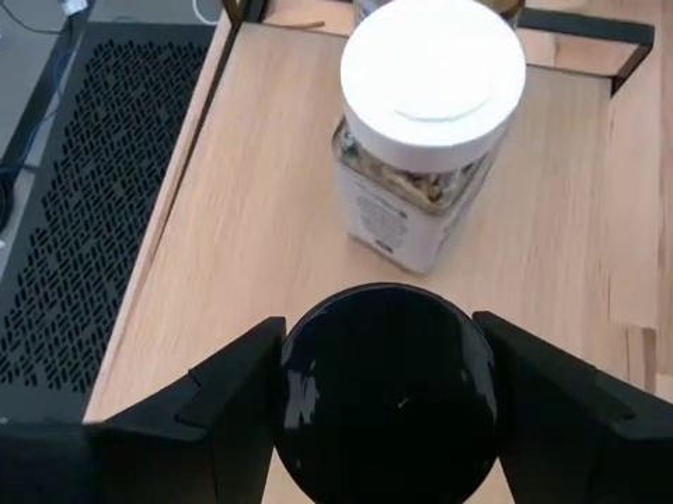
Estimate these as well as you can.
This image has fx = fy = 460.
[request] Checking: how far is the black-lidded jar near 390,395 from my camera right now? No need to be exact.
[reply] 81 mm
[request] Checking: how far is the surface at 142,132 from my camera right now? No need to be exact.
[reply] 625 mm
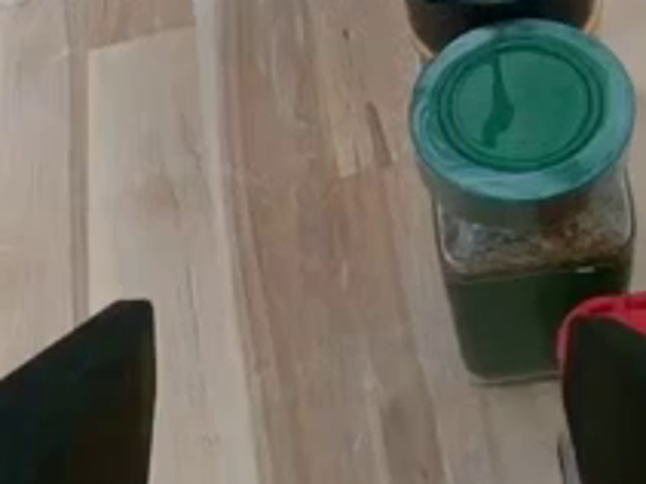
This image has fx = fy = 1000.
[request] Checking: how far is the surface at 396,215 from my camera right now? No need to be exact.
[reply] 318 mm
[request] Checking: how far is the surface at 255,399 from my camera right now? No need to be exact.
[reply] 299 mm
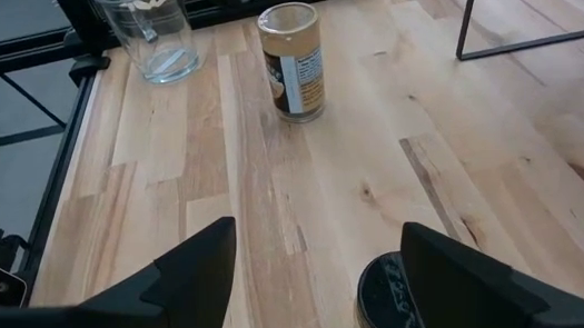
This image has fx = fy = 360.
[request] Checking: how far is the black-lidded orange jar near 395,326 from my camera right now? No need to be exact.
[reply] 155 mm
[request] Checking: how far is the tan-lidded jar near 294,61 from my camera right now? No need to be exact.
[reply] 348 mm
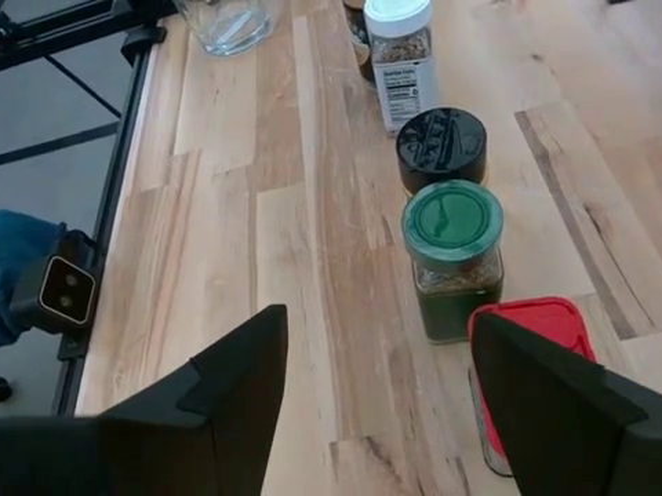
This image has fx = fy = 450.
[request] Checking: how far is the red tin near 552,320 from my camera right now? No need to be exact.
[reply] 190 mm
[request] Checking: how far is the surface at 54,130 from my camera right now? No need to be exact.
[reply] 2002 mm
